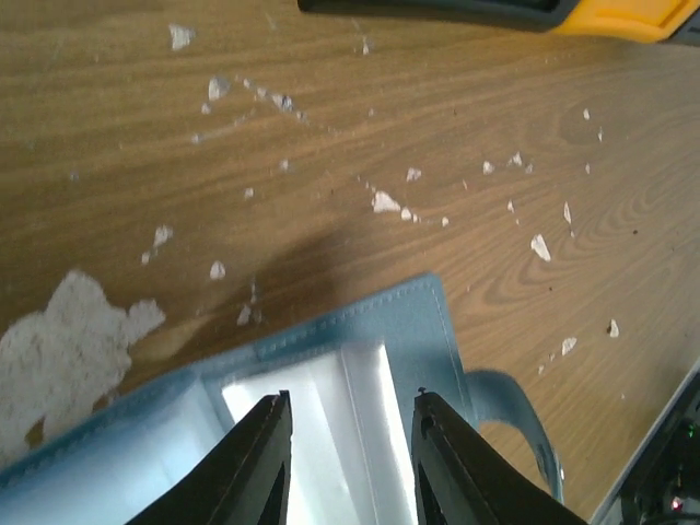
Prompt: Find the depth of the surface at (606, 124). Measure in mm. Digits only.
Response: 271

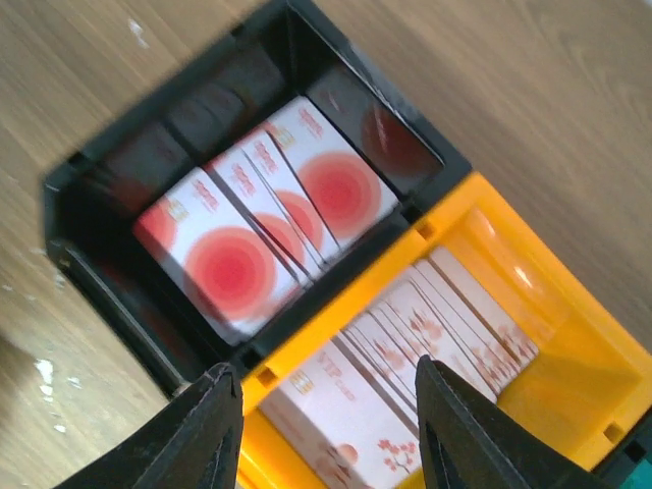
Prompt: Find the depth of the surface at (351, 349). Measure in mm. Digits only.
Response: 223

